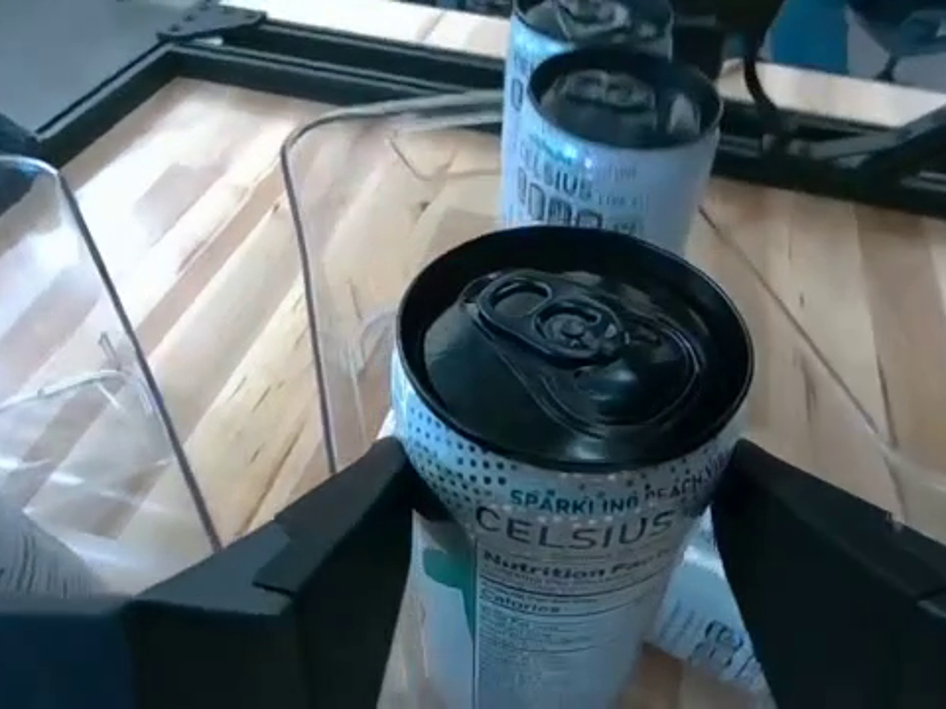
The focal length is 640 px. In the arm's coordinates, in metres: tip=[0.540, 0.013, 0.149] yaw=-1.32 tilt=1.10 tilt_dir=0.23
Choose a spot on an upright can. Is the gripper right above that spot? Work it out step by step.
Upright can: at (568, 453)
Where the gripper would land: (573, 470)
Offset right in the picture ≈ -0.004 m
Offset up in the picture ≈ -0.013 m, after correcting for the viewing angle (in raw pixels, the point is above the landing spot)
Picture right, in the arm's axes = (cos(yaw), sin(yaw)) = (cos(-1.32), sin(-1.32)) = (0.248, -0.969)
Picture up, in the arm's axes = (-sin(yaw), cos(yaw)) = (0.969, 0.248)
Move = offset right × picture right + offset up × picture up = -0.004 × (0.248, -0.969) + (-0.013) × (0.969, 0.248) = (-0.014, 0.001) m
New position = tip + move = (0.540, 0.013) + (-0.014, 0.001) = (0.526, 0.014) m
Distance to move = √((-0.014)² + 0.001²) = 0.014 m
Lined up (within 0.02 m)? 0.014 < 0.02, so yes
